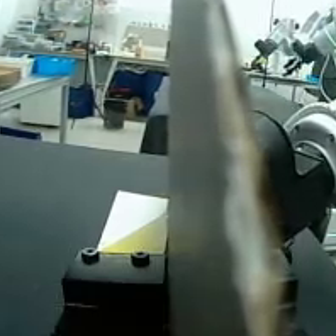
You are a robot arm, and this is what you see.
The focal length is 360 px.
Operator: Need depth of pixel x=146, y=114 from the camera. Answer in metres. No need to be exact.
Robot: Around 4.18 metres.
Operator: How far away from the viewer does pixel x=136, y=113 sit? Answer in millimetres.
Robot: It's roughly 4128 millimetres from the lens.
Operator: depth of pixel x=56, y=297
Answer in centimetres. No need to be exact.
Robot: About 33 centimetres from the camera.
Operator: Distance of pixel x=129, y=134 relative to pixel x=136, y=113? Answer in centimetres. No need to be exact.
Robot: They're about 58 centimetres apart.
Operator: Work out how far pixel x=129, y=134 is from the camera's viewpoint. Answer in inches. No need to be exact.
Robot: Depth: 143 inches.
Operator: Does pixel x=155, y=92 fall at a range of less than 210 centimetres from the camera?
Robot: No.
